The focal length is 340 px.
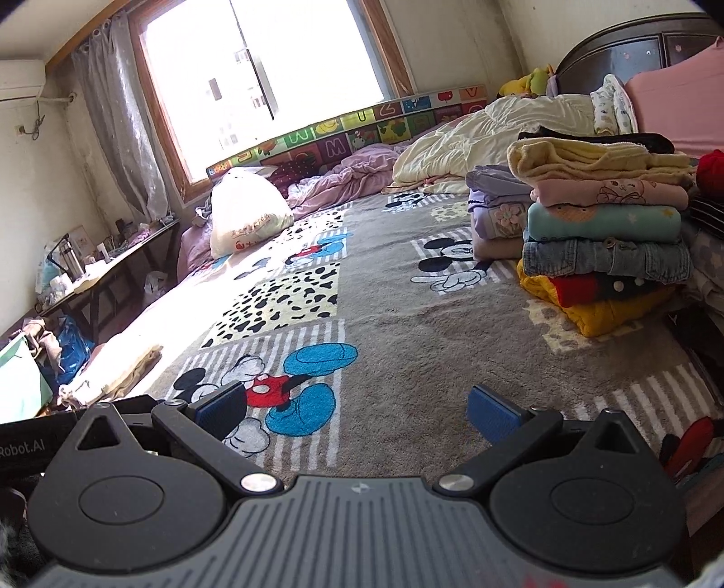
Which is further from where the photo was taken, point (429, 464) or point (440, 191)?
point (440, 191)

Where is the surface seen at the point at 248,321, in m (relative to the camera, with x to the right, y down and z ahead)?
(-0.225, 0.033, 0.667)

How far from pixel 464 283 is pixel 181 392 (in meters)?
0.52

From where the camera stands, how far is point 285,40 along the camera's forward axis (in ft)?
4.87

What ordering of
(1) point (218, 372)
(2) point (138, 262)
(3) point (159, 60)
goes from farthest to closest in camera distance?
(2) point (138, 262), (3) point (159, 60), (1) point (218, 372)

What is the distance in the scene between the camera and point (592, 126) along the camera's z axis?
2.531ft

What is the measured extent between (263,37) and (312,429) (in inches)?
83.13

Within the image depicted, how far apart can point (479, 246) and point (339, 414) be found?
1.272 ft

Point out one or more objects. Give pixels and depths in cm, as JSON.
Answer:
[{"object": "folded tan garment", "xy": [122, 371], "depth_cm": 56.7}]

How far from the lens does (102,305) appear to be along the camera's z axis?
5.831 feet

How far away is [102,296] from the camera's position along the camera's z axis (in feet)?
5.85

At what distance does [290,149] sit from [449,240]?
54.02 inches

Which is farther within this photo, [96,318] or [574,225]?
[96,318]

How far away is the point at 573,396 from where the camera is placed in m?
0.28

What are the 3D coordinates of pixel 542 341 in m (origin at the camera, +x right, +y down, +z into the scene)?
(0.224, 0.043, 0.363)

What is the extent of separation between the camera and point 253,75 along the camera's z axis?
5.217 feet

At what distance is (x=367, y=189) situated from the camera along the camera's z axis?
1418 mm

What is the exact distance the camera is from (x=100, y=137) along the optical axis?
4.899ft
